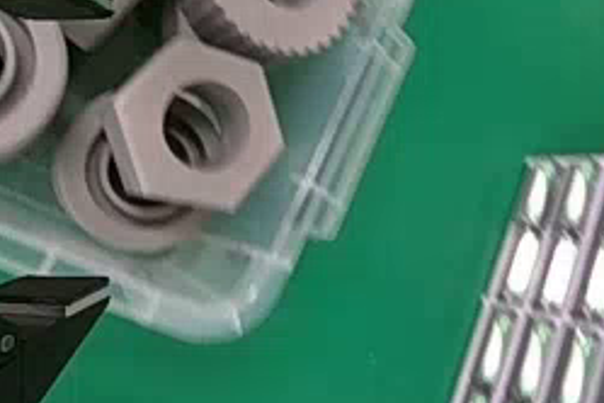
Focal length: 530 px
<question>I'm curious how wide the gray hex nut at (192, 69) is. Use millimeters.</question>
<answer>Approximately 92 millimeters</answer>
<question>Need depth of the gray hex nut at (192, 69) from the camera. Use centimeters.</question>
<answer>Approximately 28.4 centimeters</answer>
